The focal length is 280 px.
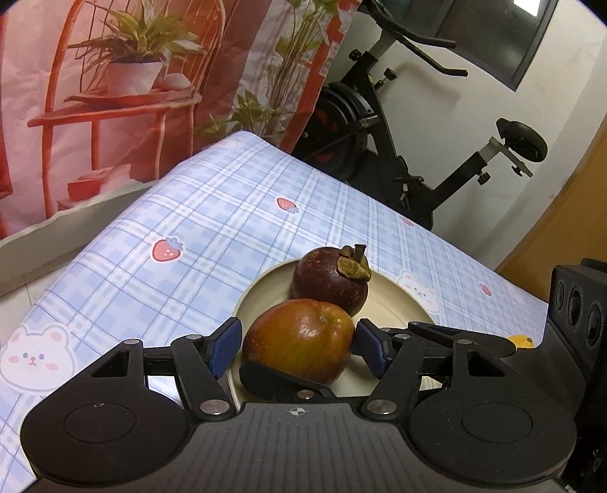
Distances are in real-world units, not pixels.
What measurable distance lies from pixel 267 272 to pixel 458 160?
1.24 meters

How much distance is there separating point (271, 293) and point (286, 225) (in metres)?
0.12

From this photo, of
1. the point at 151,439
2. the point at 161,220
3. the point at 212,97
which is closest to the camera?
the point at 151,439

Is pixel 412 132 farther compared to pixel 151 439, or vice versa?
pixel 412 132

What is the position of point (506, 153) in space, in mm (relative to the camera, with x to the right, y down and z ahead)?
(721, -353, 730)

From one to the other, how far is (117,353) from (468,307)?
39.5cm

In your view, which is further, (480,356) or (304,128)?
(304,128)

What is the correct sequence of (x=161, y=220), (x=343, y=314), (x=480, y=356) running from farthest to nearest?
1. (x=161, y=220)
2. (x=343, y=314)
3. (x=480, y=356)

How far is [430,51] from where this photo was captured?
0.93m

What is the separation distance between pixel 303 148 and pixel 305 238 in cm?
101.1

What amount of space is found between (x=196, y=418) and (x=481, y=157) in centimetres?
105.9

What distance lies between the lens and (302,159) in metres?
1.21

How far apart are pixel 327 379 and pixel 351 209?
0.29 meters

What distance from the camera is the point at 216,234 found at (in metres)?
0.25

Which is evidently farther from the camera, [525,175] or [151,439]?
[525,175]

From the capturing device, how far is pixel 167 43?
0.45m

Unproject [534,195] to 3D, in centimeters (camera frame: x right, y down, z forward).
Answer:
(104.9, -26.5, 90.1)

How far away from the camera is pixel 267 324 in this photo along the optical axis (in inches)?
5.27

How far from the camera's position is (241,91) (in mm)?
729

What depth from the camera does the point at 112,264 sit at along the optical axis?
183mm

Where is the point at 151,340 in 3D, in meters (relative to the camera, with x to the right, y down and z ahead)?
(-0.096, 0.055, 0.161)

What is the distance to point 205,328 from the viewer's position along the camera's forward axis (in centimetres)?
18.3

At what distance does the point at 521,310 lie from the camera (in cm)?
40.8
